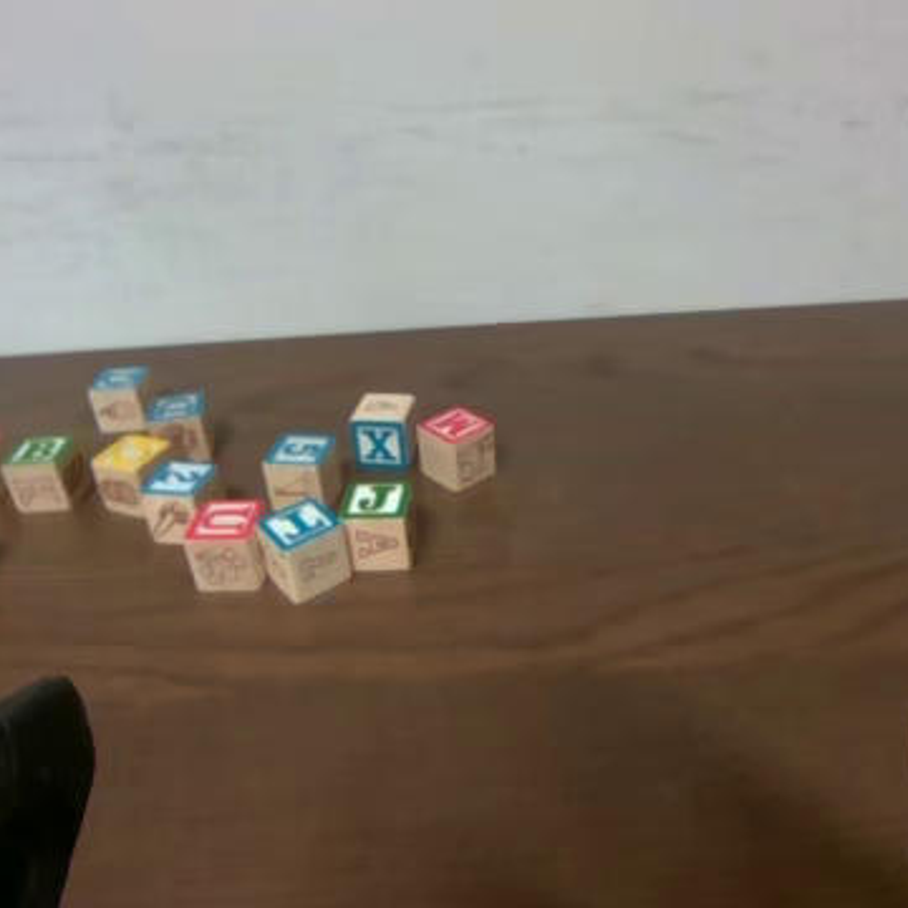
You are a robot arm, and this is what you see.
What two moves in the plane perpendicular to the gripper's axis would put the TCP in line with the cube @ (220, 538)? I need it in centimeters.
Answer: It's 12.0 cm left and 11.3 cm down in the gripper's frame.
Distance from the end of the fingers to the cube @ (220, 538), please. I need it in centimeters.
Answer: Around 28.9 cm, I'd say.
